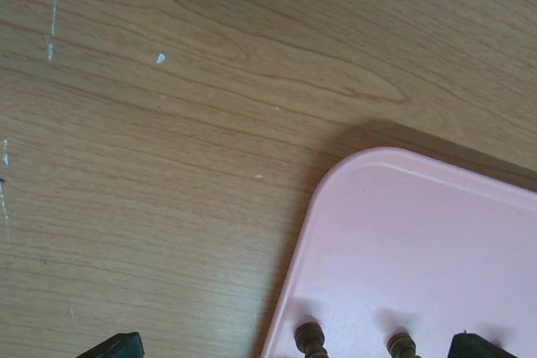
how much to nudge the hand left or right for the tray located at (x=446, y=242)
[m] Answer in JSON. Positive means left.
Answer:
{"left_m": -0.081}
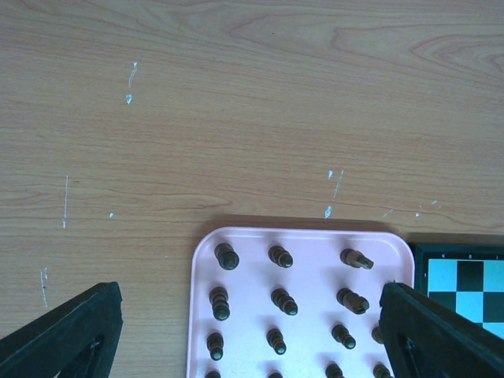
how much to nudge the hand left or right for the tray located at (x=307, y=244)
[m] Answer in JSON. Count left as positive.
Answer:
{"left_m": -0.055}
